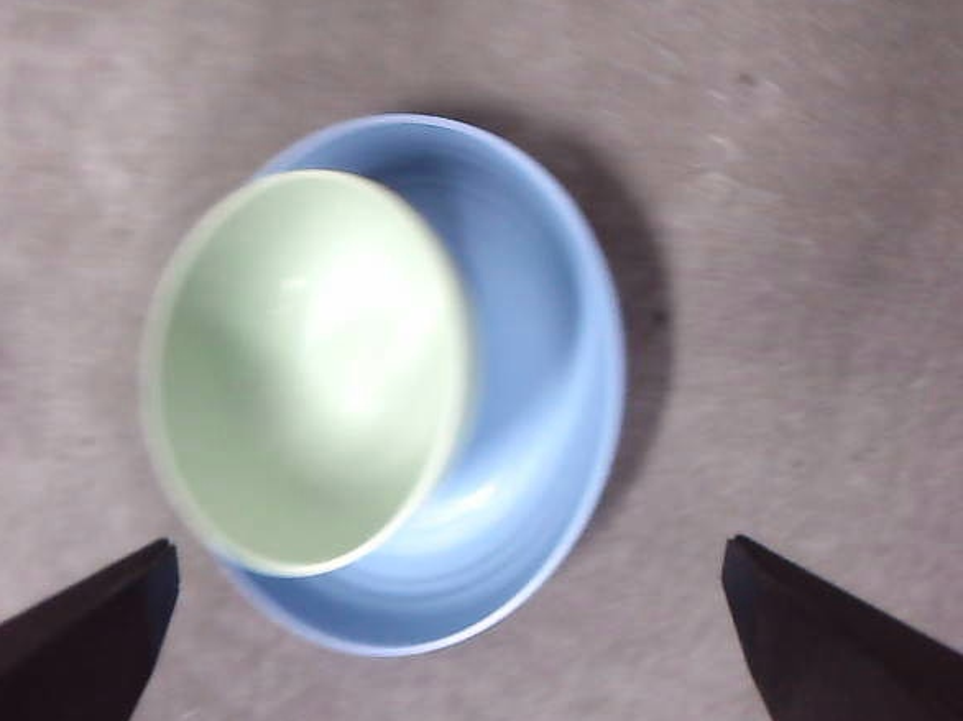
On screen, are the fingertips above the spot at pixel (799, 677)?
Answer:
yes
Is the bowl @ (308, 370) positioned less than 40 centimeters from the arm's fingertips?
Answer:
yes
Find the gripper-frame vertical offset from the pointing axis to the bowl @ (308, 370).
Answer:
down 3.6 centimeters
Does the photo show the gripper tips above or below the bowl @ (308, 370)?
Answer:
below
